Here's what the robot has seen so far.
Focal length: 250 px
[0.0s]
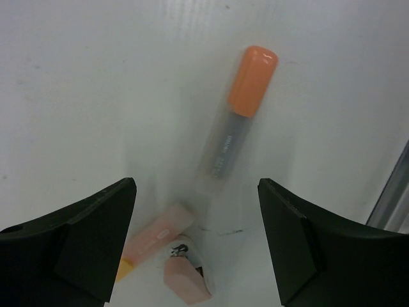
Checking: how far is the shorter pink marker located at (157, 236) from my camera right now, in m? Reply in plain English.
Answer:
From the lens, the shorter pink marker located at (157, 236) is about 0.217m away.
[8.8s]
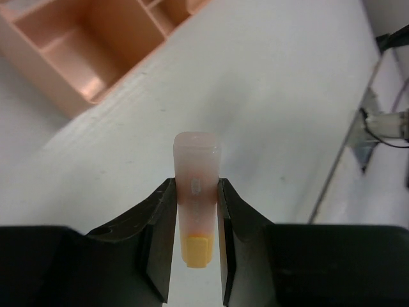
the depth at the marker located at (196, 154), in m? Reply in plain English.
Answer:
The camera is separated from the marker located at (196, 154) by 0.129m.
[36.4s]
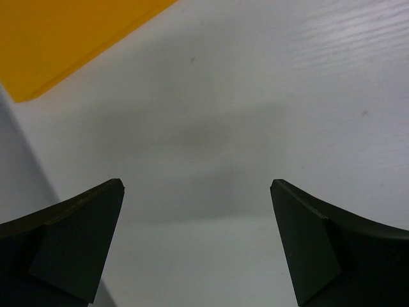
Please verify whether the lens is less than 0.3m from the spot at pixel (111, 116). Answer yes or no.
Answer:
Yes.
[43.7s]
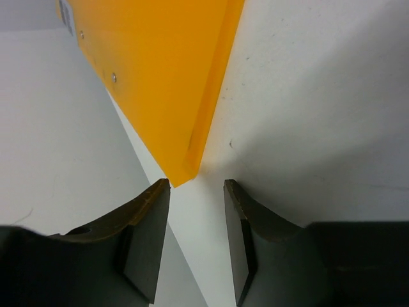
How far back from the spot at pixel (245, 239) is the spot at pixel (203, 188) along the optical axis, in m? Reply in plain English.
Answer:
Taking the spot at pixel (245, 239) as the reference, the spot at pixel (203, 188) is farther away by 0.117m.
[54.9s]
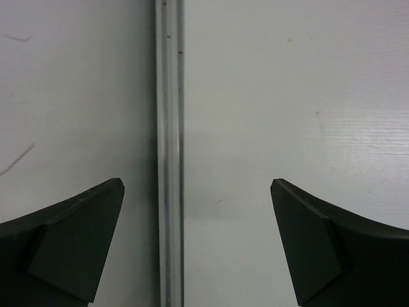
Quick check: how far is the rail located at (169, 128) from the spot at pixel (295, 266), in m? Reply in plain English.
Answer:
The actual distance between the rail located at (169, 128) and the spot at pixel (295, 266) is close to 0.318m.
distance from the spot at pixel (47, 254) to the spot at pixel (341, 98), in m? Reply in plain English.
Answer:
The distance of the spot at pixel (47, 254) from the spot at pixel (341, 98) is about 0.325m.
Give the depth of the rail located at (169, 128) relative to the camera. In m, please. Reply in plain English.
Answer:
The distance between the lens and the rail located at (169, 128) is 0.400m.
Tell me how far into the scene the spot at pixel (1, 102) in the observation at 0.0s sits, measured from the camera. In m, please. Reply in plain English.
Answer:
The spot at pixel (1, 102) in the observation at 0.0s appears at a camera distance of 0.183m.
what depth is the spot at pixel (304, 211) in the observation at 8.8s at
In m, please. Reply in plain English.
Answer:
Relative to the camera, the spot at pixel (304, 211) in the observation at 8.8s sits at a depth of 0.464m.
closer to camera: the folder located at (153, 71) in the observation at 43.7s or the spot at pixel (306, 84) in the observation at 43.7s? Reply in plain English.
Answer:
From the camera's viewpoint, the closer of the folder located at (153, 71) in the observation at 43.7s and the spot at pixel (306, 84) in the observation at 43.7s is the spot at pixel (306, 84) in the observation at 43.7s.
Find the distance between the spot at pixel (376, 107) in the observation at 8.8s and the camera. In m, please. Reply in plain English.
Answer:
The distance between the lens and the spot at pixel (376, 107) in the observation at 8.8s is 0.655m.
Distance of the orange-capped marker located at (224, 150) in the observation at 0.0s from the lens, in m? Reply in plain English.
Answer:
From the lens, the orange-capped marker located at (224, 150) in the observation at 0.0s is about 0.185m away.
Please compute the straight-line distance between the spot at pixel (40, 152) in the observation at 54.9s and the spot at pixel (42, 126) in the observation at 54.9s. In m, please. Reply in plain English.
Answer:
The vector from the spot at pixel (40, 152) in the observation at 54.9s to the spot at pixel (42, 126) in the observation at 54.9s has a length of 0.029m.
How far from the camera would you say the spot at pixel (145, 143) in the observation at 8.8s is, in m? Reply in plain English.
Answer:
Measured from the camera, the spot at pixel (145, 143) in the observation at 8.8s is 0.277m away.
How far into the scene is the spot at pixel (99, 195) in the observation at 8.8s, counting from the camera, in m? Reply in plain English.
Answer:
The spot at pixel (99, 195) in the observation at 8.8s has a depth from the camera of 0.247m.
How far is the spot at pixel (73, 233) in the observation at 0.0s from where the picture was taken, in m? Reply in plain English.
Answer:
Seen from the camera, the spot at pixel (73, 233) in the observation at 0.0s lies at a depth of 0.082m.
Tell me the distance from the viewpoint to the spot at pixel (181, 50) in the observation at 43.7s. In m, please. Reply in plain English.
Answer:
As far as I can tell, the spot at pixel (181, 50) in the observation at 43.7s is 0.139m from the camera.
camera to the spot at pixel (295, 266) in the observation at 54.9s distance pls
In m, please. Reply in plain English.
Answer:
The camera depth at the spot at pixel (295, 266) in the observation at 54.9s is 0.113m.
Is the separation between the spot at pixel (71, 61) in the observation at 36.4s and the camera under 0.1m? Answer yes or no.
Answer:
No.
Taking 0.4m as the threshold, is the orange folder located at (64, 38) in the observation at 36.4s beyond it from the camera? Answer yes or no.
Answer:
No.
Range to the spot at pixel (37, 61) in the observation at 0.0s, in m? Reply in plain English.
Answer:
Measured from the camera, the spot at pixel (37, 61) in the observation at 0.0s is 0.173m away.
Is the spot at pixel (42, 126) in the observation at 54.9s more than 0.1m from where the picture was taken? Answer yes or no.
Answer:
Yes.
